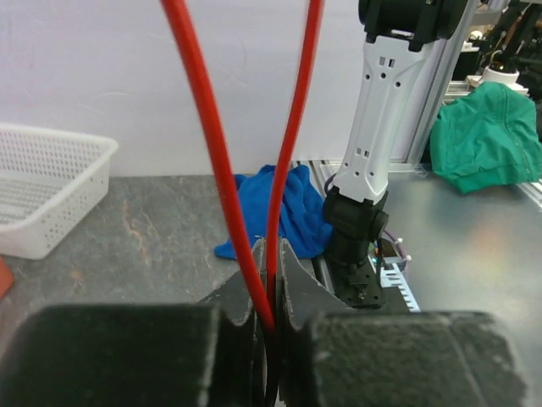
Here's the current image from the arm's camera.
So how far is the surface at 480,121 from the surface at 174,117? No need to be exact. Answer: 69 centimeters
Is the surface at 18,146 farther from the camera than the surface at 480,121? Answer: no
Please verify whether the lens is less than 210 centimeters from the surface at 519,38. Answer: yes
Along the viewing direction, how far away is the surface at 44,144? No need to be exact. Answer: 64 centimeters
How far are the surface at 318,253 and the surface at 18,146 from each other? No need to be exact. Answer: 62 centimeters
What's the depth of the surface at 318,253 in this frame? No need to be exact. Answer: 55 centimeters
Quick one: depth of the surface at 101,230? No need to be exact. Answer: 58 centimeters
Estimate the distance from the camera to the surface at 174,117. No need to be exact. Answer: 69 centimeters
